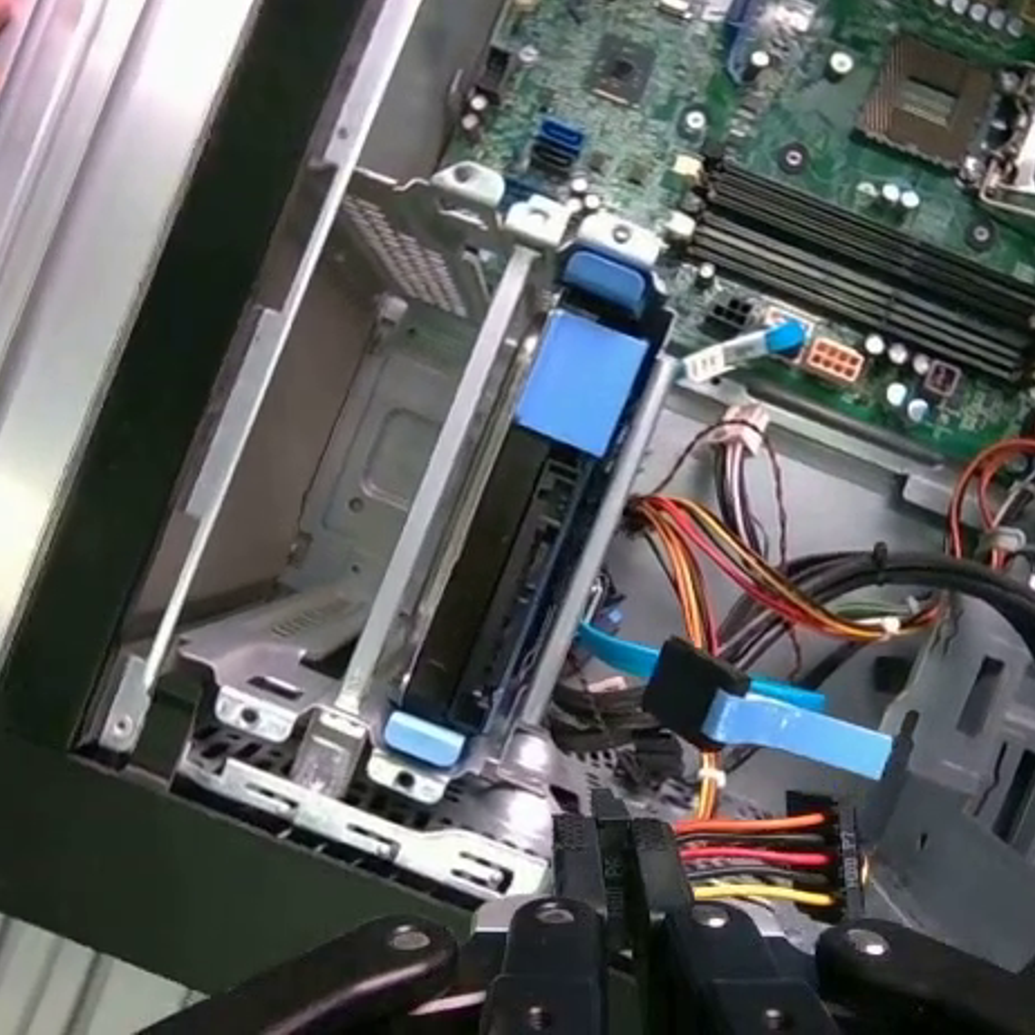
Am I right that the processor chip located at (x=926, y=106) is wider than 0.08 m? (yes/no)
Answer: No
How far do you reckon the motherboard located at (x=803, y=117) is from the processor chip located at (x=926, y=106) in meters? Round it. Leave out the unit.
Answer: 0.05
